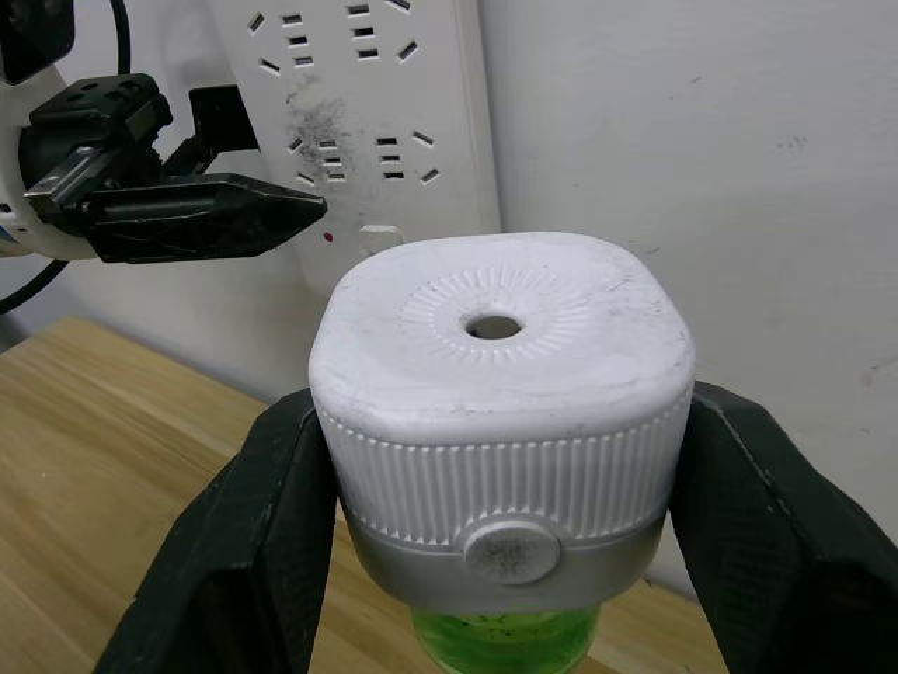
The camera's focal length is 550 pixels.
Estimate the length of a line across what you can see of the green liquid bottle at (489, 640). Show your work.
True span ~ 3.3 cm
Edge pixels: (420, 642), (593, 639)
Apparent span = sqrt((593 - 420)**2 + (642 - 639)**2) = 173 px
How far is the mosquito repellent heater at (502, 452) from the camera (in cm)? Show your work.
True span ~ 4.9 cm
Edge pixels: (330, 452), (679, 452)
Apparent span = 679 - 330 = 349 px
Distance from the camera = focal length * true span / apparent span = 550 * 4.9 / 349 = 7.7 cm
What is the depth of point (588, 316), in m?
0.083
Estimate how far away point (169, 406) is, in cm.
45.0
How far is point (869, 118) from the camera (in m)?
0.140
